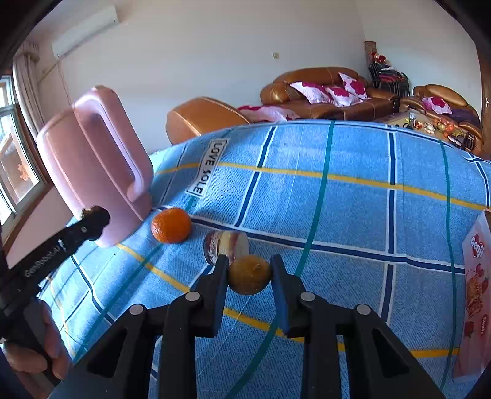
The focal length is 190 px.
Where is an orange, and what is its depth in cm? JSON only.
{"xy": [171, 226], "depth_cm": 18.9}
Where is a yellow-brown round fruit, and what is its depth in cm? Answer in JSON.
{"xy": [249, 275], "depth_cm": 10.2}
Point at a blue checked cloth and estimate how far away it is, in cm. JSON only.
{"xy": [353, 215], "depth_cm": 16.2}
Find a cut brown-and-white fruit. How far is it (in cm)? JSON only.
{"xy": [226, 245], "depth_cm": 14.9}
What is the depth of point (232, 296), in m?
0.14
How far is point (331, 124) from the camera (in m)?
0.20
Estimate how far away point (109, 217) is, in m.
0.15
